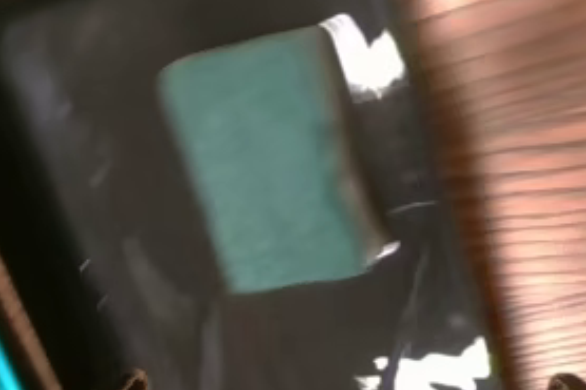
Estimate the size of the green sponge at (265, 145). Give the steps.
Real size ≈ 9.0 cm
Edges: (239, 45), (302, 283)
Size in the image = √((302 - 239)² + (283 - 45)²) = 246 px
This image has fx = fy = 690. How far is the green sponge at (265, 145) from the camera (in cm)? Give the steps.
Depth = focal length × real size / size in the image = 690 × 9.0 / 246 = 25.2 cm
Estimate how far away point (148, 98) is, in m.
0.28
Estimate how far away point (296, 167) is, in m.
0.24
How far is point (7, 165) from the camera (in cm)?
28.9
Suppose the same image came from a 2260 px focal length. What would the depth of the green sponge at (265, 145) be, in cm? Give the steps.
Depth = focal length × real size / size in the image = 2260 × 9.0 / 246 = 82.7 cm
